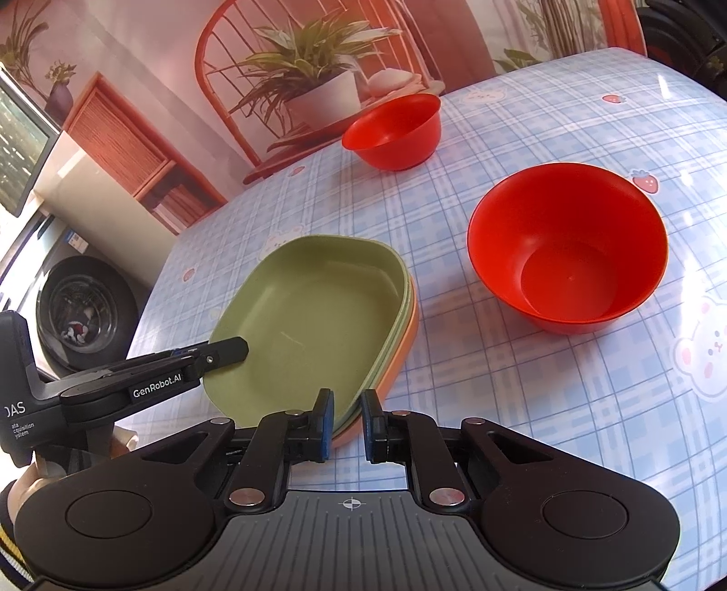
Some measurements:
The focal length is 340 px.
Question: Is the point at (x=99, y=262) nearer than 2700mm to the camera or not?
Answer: Yes.

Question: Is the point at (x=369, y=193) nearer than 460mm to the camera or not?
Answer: Yes.

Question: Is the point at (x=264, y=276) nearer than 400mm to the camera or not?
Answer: Yes.

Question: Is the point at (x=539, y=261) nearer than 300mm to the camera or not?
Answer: Yes.

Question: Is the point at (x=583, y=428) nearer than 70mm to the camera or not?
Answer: No.

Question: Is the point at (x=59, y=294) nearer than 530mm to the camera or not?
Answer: No.

